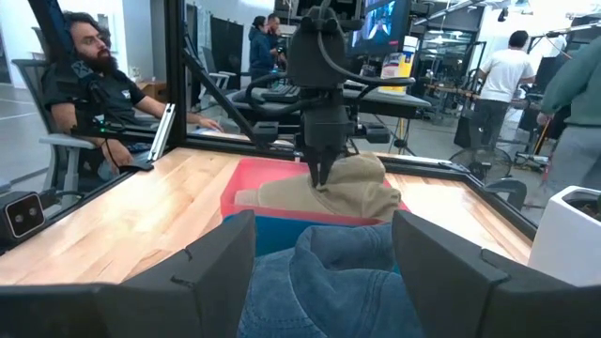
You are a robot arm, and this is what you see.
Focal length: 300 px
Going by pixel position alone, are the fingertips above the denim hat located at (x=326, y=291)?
Yes.
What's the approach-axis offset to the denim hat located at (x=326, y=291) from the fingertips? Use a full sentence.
To be level with the denim hat located at (x=326, y=291), the gripper must still advance 0.091 m.
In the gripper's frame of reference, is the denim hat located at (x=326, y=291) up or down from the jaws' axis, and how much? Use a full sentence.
The up/down move of the end effector in its own frame that lines it up with the denim hat located at (x=326, y=291) is 0.114 m down.
